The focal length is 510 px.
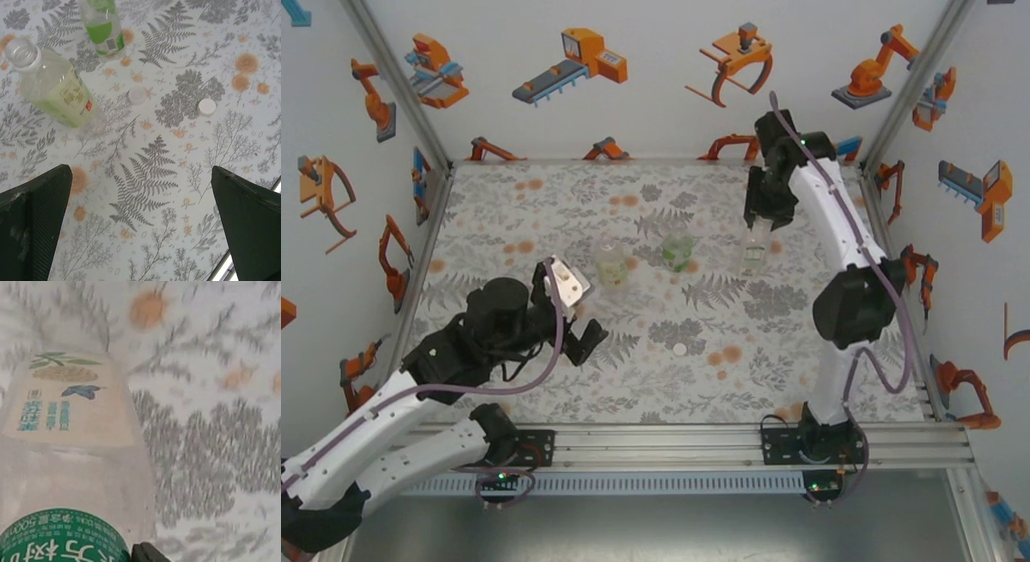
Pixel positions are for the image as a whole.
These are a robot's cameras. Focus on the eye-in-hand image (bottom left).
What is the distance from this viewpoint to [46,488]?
0.158 meters

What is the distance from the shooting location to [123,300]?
0.974 ft

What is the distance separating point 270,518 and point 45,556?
266 mm

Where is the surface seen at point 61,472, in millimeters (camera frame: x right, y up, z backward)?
(-26, -17, -167)

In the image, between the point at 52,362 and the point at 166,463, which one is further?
the point at 166,463

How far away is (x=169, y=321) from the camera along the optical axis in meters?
0.304

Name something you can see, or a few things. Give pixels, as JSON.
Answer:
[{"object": "colourless clear plastic bottle", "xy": [62, 467]}]

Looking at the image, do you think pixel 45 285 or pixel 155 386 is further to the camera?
pixel 155 386

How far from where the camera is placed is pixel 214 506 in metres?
0.353

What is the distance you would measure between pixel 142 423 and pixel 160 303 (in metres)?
0.073

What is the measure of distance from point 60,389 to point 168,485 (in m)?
0.142

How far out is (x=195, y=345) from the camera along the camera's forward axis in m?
0.311

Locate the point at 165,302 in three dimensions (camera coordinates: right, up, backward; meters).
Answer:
(0.013, 0.066, -0.300)

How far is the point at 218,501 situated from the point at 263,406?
0.071 meters

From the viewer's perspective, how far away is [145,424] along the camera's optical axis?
1.070 feet

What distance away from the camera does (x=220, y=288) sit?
0.984 feet

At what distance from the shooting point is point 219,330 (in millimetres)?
309

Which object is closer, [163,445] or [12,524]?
[12,524]
